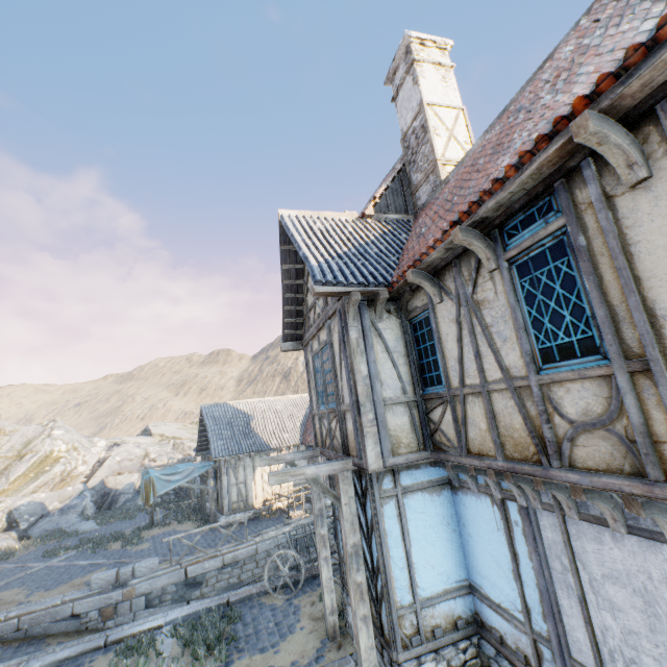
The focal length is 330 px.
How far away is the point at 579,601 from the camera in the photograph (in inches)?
154

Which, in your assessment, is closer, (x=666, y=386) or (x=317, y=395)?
(x=666, y=386)

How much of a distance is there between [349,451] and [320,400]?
212cm

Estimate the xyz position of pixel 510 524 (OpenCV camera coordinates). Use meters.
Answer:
(2.60, 2.82, 4.91)

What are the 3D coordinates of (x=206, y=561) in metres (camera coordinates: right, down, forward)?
(-4.94, 8.89, 13.02)

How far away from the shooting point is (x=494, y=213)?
3799mm

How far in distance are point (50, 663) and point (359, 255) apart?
12.0 m

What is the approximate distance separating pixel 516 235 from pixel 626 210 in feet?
3.63

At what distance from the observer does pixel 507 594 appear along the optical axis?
506 cm

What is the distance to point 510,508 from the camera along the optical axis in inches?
193

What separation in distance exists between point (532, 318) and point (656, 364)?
1192 mm

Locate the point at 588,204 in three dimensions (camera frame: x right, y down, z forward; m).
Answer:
(2.30, -1.16, 3.01)

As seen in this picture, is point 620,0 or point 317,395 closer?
point 620,0

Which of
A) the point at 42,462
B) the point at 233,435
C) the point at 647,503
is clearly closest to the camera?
the point at 647,503

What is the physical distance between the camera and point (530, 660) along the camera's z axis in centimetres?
471

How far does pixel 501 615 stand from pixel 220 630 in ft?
22.1

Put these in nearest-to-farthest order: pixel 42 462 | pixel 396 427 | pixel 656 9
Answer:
1. pixel 656 9
2. pixel 396 427
3. pixel 42 462

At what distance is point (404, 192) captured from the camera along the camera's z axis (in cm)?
984

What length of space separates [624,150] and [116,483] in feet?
111

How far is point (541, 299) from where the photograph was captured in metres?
3.52

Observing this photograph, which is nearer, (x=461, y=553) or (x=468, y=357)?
(x=468, y=357)

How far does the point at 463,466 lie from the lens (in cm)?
552

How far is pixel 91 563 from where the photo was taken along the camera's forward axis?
47.6 ft
